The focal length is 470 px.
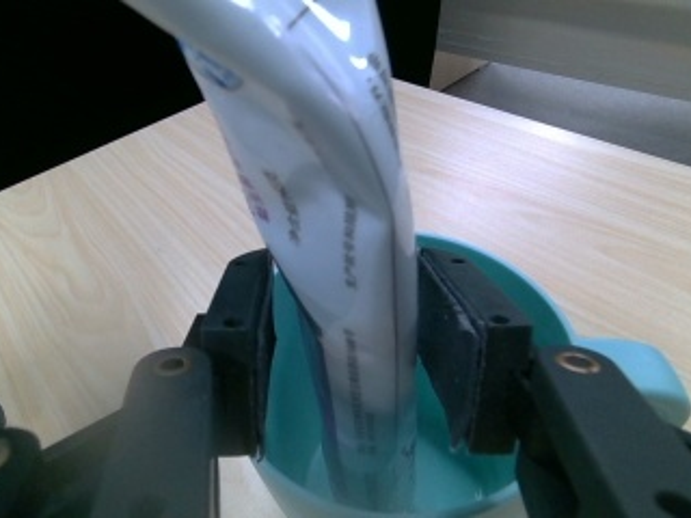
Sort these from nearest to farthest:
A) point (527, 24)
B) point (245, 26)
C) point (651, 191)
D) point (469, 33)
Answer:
point (245, 26) < point (651, 191) < point (527, 24) < point (469, 33)

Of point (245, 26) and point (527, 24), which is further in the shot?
point (527, 24)

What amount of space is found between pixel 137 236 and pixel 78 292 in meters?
0.06

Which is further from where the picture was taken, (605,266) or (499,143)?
(499,143)

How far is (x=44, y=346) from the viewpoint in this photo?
10.17 inches

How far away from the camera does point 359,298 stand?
67 millimetres

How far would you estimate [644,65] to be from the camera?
126.2 cm

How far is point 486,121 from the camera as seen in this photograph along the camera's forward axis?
0.41 m

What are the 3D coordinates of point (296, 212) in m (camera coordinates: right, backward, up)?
(-0.007, -0.062, 0.006)

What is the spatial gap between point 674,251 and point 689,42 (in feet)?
3.96

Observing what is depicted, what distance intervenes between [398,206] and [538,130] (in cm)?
36.5

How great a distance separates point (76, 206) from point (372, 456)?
360mm

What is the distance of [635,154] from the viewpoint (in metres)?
0.35

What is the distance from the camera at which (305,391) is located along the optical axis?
170 mm

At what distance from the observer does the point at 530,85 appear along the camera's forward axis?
1920 mm

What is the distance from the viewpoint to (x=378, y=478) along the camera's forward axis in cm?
10.4

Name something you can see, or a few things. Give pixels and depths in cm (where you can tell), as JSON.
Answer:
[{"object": "teal cup", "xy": [538, 314]}, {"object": "white plastic tube", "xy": [322, 184], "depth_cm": 5.6}]

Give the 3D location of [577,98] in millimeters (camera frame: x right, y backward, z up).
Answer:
(851, -1807, 595)
